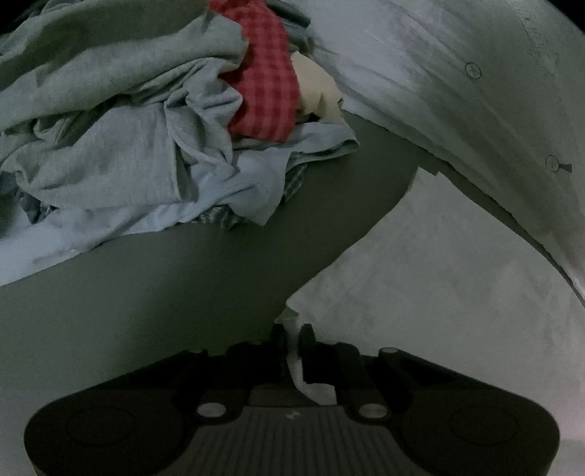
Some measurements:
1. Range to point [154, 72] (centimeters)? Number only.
11.5
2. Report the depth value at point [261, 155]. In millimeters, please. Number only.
195
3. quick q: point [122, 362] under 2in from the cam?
No.
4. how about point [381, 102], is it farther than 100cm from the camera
No.
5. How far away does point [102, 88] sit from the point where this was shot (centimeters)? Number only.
10.2
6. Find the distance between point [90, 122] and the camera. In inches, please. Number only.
4.7
